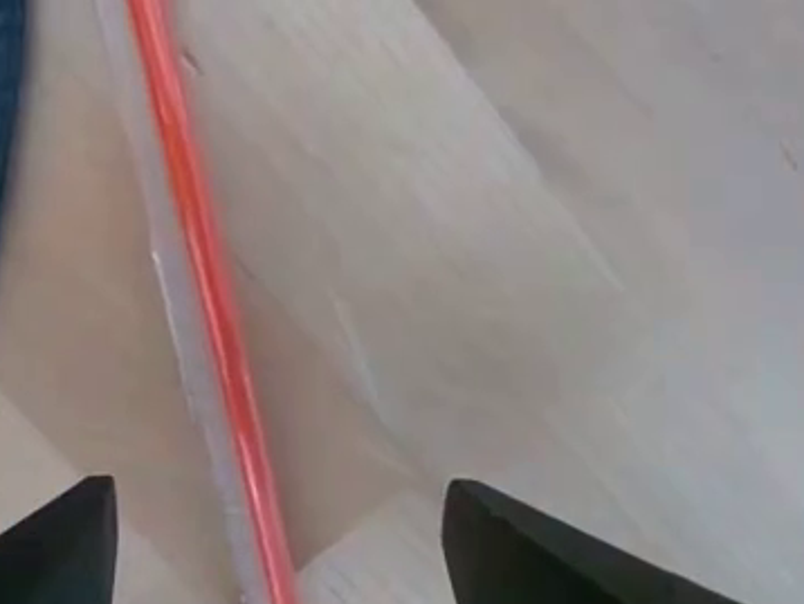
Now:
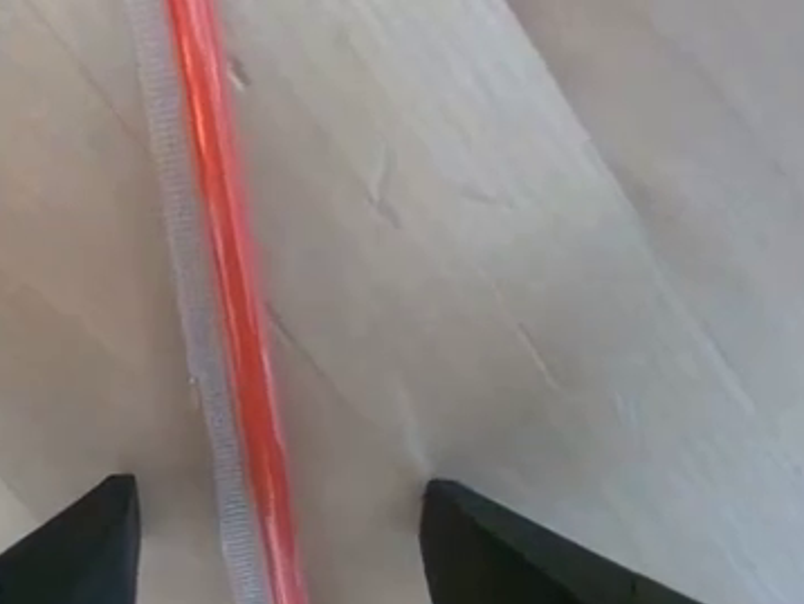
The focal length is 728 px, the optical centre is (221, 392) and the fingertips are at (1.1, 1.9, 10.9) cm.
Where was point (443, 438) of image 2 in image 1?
[383, 351]
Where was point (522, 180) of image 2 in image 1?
[432, 134]
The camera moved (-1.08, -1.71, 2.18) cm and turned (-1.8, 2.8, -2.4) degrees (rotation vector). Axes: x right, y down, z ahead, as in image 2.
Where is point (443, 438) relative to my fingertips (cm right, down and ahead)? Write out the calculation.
In image 1: (383, 351)
Lens distortion: small
Without the rotation = (383, 351) rotated by (1.8, -2.8, 2.4) degrees = (348, 335)
Parallax in y = 335 - 438 = -103 px
Pixels from centre = 335 - 392 = -57 px
Depth = (focal length · move down - pixels from centre · move ahead) / parallax = (728 · (-1.71) - (-57) · 2.18) / (-103) = (-1244.88 - (-124.26)) / (-103) = -1120.62 / (-103) = 10.9 cm
Right of the camera = (x - centre x) · depth / focal length = (443 - 221) · 10.9 / 728 = 3.3 cm
Down from the camera = (y - centre y) · depth / focal length = (438 - 392) · 10.9 / 728 = 0.7 cm
Offset = (right, down, depth) - fingertips = (3.3, 0.7, 10.9) - (1.1, 1.9, 10.9) = (2.2, -1.2, 0.0) cm
Between the fingers? maybe
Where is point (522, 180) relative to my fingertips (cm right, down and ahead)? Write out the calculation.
In image 1: (432, 134)
Lens distortion: small
Without the rotation = (432, 134) rotated by (1.8, -2.8, 2.4) degrees = (407, 120)
Parallax in x = 407 - 522 = -115 px
Pixels from centre = 407 - 221 = 186 px
Depth = (focal length · move right - pixels from centre · move ahead) / parallax = (728 · (-1.08) - 186 · 2.18) / (-115) = (-786.24 - 405.48) / (-115) = -1191.72 / (-115) = 10.4 cm
Right of the camera = (x - centre x) · depth / focal length = (522 - 221) · 10.4 / 728 = 4.3 cm
Down from the camera = (y - centre y) · depth / focal length = (180 - 392) · 10.4 / 728 = -3.0 cm
Offset = (right, down, depth) - fingertips = (4.3, -3.0, 10.4) - (1.1, 1.9, 10.9) = (3.2, -4.9, -0.5) cm
Between the fingers? no
